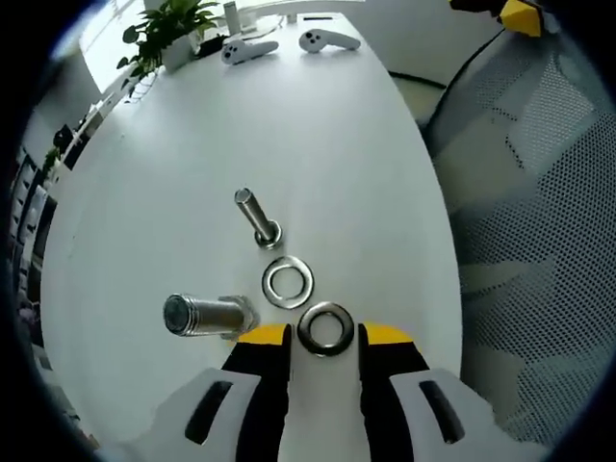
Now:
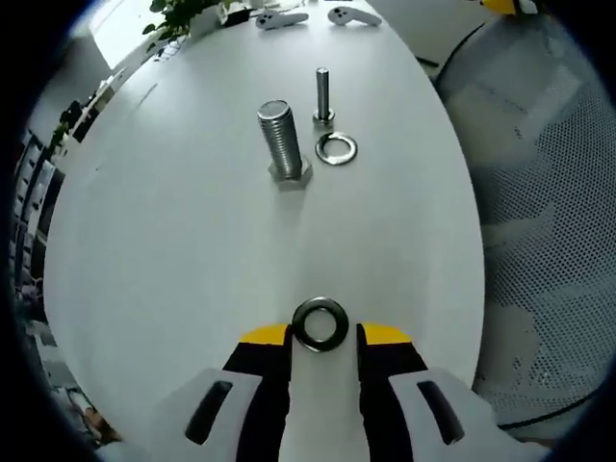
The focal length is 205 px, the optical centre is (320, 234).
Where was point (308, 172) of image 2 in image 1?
[256, 315]
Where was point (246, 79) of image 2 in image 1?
[197, 148]
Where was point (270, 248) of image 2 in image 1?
hidden
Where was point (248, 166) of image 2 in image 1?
[197, 295]
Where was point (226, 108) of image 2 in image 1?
[174, 197]
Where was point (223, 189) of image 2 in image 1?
hidden
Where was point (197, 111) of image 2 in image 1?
[149, 194]
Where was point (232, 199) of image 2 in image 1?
hidden
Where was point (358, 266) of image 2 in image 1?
[315, 406]
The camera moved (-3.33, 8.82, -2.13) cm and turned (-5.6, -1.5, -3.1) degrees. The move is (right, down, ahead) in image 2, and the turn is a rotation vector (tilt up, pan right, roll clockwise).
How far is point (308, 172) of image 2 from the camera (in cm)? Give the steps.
Same point in image 1: (256, 315)
Lens distortion: too large to triangulate
Depth by eye ≈ 15.4 cm
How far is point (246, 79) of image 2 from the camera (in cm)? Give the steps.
Same point in image 1: (197, 148)
Lens distortion: too large to triangulate
Depth by eye ≈ 21.2 cm
